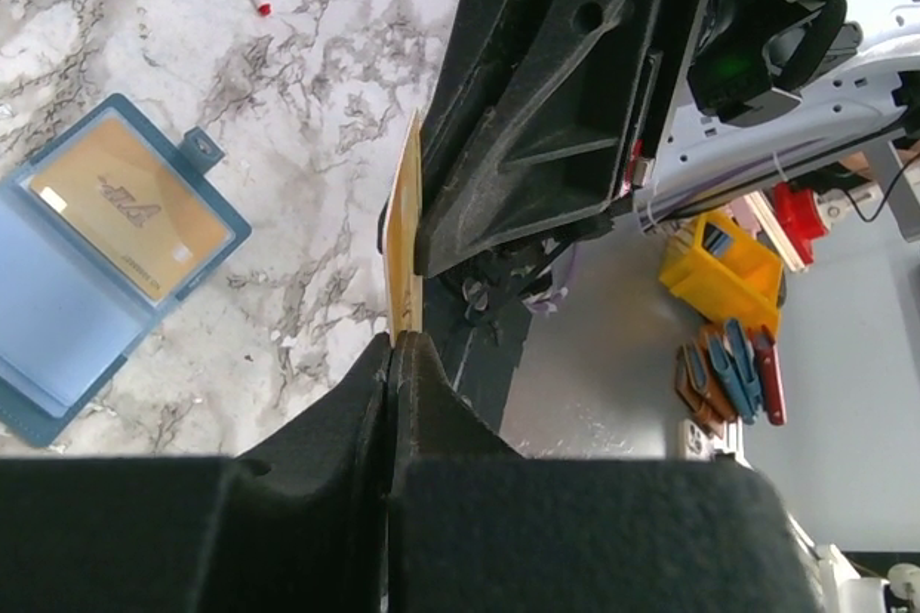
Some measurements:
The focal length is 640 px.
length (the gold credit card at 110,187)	9 centimeters
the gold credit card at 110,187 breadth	6 centimeters
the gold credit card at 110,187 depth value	33 centimeters
